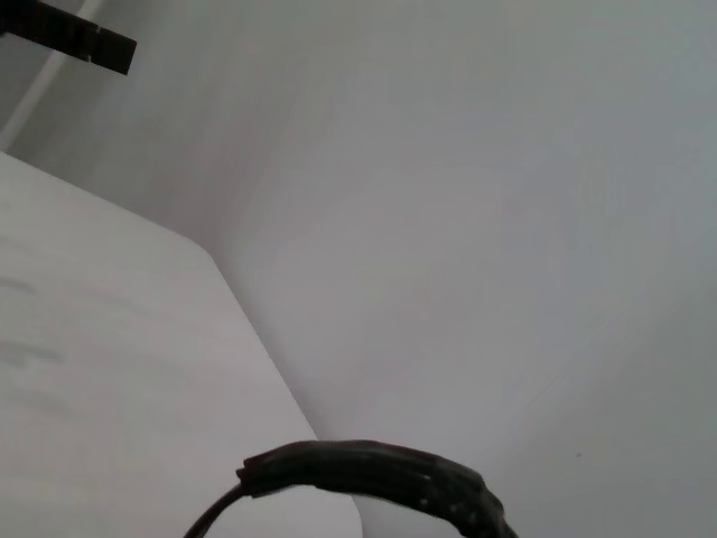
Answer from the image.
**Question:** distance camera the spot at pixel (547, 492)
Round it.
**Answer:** 44 cm

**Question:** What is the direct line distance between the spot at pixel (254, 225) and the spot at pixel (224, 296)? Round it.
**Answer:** 9 cm

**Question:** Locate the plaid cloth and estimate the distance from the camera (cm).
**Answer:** The camera can't see the plaid cloth from here.

